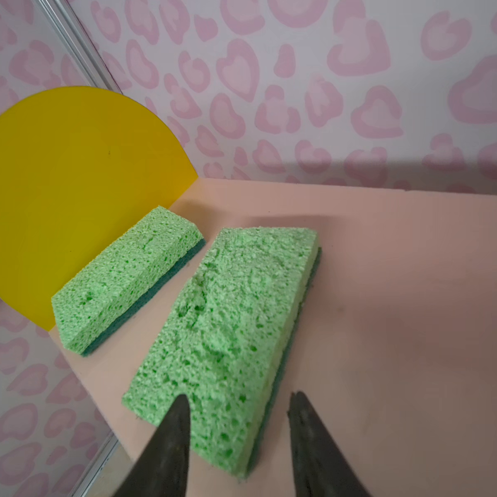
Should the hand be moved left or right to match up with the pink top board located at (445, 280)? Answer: right
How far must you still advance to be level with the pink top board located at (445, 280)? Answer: About 49 mm, forward only.
